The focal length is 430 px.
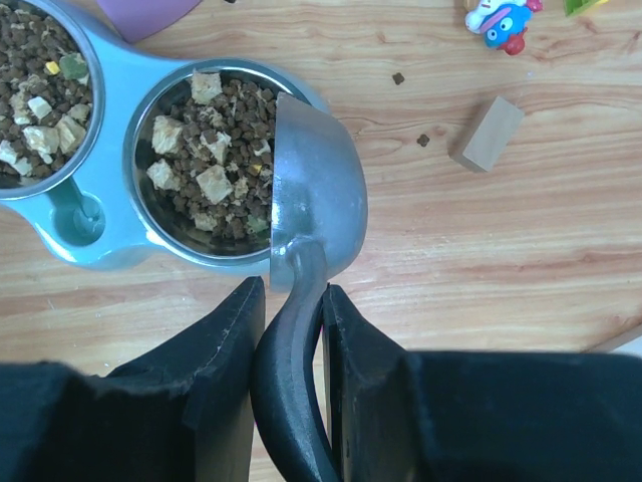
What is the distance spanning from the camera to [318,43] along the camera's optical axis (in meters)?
0.324

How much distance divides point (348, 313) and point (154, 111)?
222 millimetres

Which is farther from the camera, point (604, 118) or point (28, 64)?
point (604, 118)

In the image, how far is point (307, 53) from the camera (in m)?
0.324

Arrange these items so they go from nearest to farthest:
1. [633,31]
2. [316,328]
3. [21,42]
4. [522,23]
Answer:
[316,328] → [21,42] → [522,23] → [633,31]

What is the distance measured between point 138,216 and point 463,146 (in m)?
0.232

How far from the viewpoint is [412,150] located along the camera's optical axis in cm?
33.6

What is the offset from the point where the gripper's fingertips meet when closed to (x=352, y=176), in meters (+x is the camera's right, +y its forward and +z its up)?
(0.022, 0.023, 0.043)

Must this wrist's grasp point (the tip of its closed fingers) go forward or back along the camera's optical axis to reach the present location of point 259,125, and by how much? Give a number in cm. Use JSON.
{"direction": "forward", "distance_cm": 13.3}

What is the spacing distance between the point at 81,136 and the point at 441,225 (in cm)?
26.8

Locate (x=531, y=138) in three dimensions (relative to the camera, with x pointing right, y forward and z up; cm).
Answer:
(16.5, 34.0, 8.1)

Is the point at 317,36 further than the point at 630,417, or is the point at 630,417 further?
the point at 317,36

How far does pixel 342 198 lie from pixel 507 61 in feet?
0.815

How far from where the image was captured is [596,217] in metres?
0.349

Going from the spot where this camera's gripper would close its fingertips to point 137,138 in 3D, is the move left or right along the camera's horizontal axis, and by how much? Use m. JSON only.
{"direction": "left", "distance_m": 0.107}

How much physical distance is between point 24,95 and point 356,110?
226 mm

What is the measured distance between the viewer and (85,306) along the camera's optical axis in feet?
1.088

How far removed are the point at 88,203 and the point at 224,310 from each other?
0.218m

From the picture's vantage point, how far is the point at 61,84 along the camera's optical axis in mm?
273

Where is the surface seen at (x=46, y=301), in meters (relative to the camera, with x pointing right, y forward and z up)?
(-0.215, 0.329, -0.048)

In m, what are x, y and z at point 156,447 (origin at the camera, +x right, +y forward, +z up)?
(-0.021, 0.054, -0.026)

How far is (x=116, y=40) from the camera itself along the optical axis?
0.895 ft

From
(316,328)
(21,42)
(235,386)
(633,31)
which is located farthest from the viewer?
(633,31)

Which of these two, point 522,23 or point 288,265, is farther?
point 522,23

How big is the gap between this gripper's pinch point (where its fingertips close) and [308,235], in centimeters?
2.1

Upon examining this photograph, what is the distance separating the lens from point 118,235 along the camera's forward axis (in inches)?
10.88

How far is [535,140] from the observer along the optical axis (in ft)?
1.117
